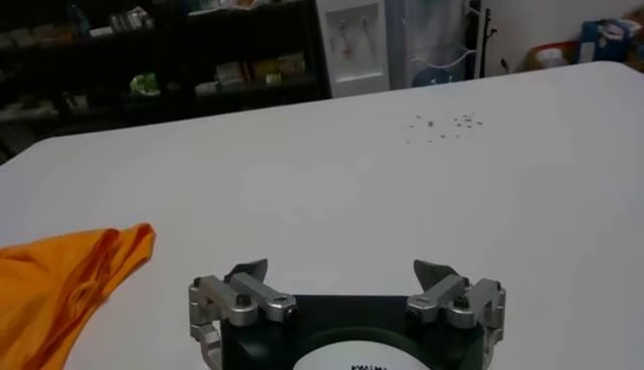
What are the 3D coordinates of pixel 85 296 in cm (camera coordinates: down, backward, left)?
(11.1, -32.9, 24.3)

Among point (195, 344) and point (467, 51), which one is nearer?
point (195, 344)

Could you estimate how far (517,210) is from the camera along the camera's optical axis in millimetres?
339

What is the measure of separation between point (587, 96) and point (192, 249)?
594 mm

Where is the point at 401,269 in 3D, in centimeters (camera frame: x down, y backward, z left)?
(7.8, -30.7, -7.1)

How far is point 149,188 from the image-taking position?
50.5cm

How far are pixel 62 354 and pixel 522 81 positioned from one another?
28.10 inches

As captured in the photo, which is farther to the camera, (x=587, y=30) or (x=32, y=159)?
(x=587, y=30)

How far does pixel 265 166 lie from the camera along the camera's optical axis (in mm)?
493

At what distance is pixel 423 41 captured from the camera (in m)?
1.872

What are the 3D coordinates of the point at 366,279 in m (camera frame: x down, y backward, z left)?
(0.086, -0.305, -0.038)

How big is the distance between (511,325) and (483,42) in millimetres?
1700

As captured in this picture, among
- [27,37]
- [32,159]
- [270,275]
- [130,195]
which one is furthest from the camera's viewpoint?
[27,37]

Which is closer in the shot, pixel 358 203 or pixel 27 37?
pixel 358 203

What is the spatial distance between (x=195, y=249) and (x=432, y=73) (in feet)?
5.428

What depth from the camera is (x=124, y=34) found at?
65.31 inches

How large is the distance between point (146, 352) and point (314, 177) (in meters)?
0.267

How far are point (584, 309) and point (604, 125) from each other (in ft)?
0.979

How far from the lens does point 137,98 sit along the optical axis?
1860 mm

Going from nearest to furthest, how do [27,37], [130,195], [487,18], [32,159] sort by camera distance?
[130,195], [32,159], [487,18], [27,37]

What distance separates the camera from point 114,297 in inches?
13.44

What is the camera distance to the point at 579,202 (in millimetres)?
332

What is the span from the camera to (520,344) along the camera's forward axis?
0.238 m
